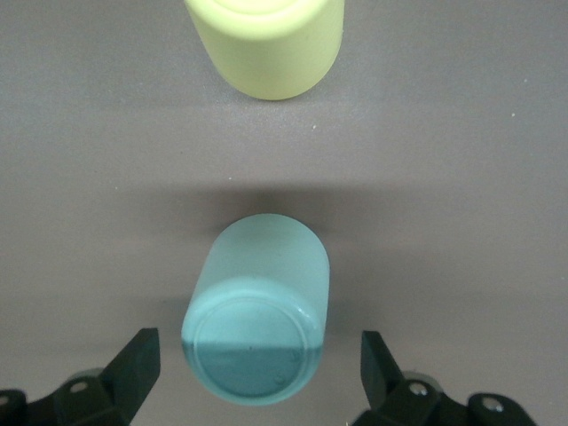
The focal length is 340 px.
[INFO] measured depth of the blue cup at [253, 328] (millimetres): 130
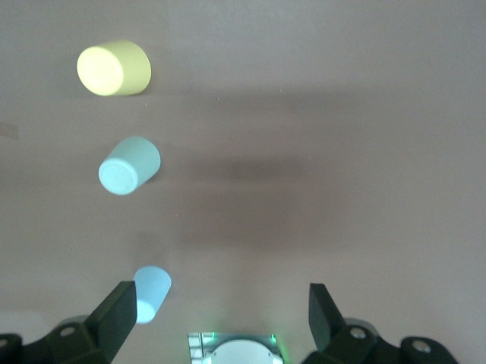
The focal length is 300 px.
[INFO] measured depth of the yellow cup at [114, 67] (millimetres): 353
